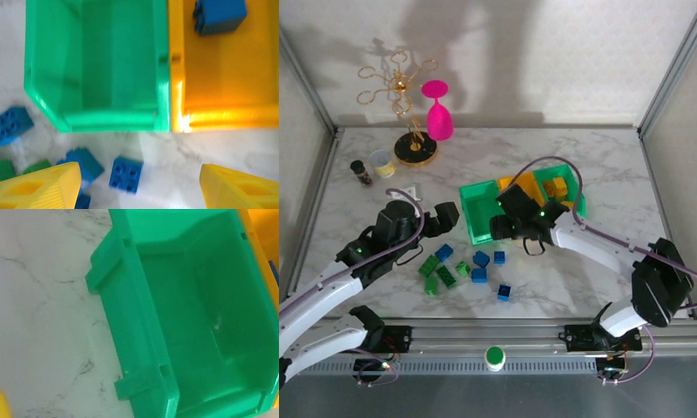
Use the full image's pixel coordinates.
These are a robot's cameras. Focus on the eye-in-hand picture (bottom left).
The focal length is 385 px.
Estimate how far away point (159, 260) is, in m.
0.365
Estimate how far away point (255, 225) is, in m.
0.376
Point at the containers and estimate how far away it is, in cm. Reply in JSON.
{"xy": [180, 313], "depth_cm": 35.6}
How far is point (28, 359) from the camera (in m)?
0.272
